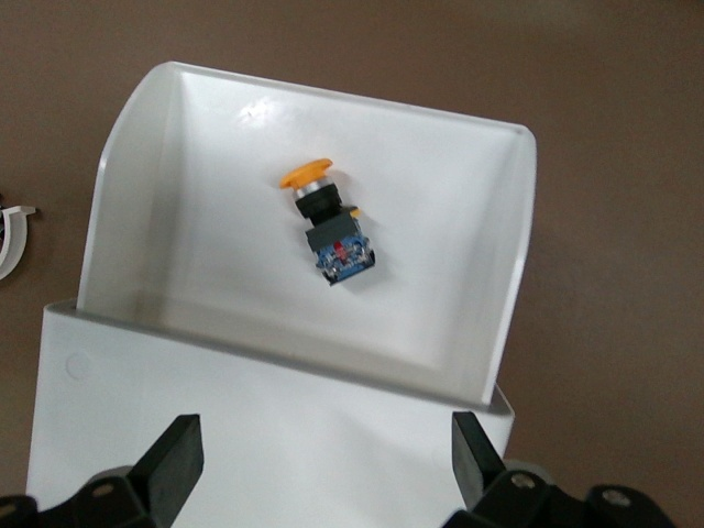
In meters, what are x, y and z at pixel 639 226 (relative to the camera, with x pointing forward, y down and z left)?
(0.476, -0.045, -0.322)

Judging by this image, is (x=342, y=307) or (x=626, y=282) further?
(x=626, y=282)

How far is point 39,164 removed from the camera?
54.6 cm

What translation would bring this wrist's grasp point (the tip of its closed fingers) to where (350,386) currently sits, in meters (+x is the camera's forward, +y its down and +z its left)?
(0.072, 0.007, -0.009)

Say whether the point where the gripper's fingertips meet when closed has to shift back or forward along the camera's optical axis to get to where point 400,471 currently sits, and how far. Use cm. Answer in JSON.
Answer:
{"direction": "forward", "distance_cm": 7.3}

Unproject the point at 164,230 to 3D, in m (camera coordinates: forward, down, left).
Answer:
(0.308, -0.026, 0.138)

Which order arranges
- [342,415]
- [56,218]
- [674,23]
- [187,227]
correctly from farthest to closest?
[56,218] → [674,23] → [187,227] → [342,415]

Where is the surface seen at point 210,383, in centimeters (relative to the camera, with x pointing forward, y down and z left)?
(23.9, 6.6, 8.1)

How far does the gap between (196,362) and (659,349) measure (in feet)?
1.662

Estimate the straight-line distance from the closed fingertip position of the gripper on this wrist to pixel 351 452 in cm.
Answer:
8.8

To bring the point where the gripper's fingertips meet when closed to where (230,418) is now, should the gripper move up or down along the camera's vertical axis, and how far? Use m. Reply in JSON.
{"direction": "down", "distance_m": 0.027}

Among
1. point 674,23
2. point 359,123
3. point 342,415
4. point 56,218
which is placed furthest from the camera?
point 56,218

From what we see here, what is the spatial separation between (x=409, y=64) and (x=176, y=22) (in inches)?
11.36

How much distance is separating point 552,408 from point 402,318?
0.319 m

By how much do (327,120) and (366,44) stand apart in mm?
257

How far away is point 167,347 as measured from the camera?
9.31 inches

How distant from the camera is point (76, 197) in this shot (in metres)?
0.545

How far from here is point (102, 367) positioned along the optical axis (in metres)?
0.243

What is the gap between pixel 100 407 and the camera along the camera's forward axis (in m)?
0.247

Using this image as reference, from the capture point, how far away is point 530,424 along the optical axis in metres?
0.508

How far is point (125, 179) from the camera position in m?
0.272

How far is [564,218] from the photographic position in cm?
48.4

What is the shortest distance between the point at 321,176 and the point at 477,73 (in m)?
0.307

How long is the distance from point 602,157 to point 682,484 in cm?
39.3

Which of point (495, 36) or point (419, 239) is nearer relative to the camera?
point (419, 239)

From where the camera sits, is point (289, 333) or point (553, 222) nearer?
point (289, 333)

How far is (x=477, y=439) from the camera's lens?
0.417ft
